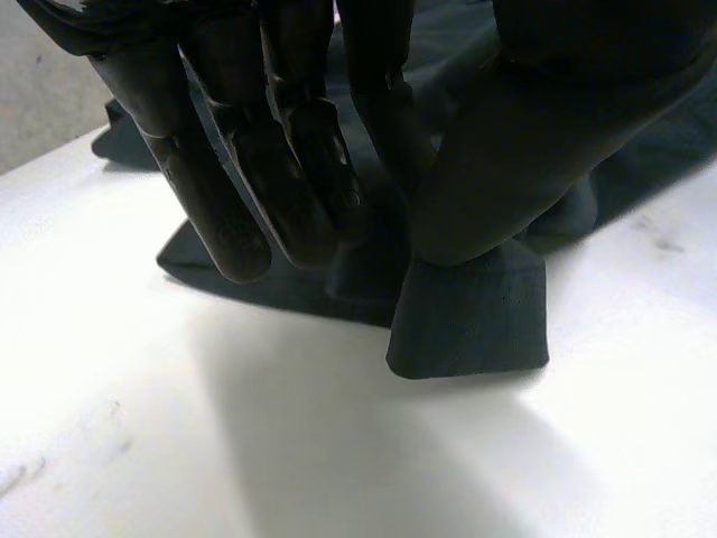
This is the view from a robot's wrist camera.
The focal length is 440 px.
What's the distance from my viewpoint to the surface at 215,463?
16.2 cm.

Distance between the surface at 43,448 and the surface at 98,87 please
58.4 cm.

is the surface at 110,385 closer than 40 cm to the camera
Yes.

distance from camera to the surface at 98,87?
60.6 cm.

